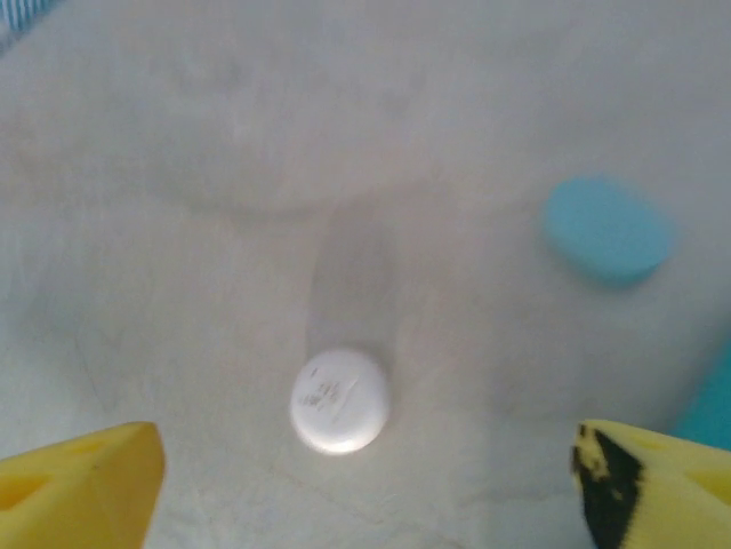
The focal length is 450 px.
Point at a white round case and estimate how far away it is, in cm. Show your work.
Position in the image: (339, 402)
Opposite edges: (339, 349), (339, 454)
Apparent size = 454 - 349 = 105 px
True size ~ 5.2 cm
Distance from the camera = focal length * true size / apparent size = 450 * 5.2 / 105 = 22.3 cm
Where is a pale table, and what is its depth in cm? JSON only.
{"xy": [206, 160], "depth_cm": 33.4}
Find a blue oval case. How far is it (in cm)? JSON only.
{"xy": [607, 230], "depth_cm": 21.1}
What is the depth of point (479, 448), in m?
0.206
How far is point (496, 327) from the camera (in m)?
0.228
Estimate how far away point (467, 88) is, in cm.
30.0
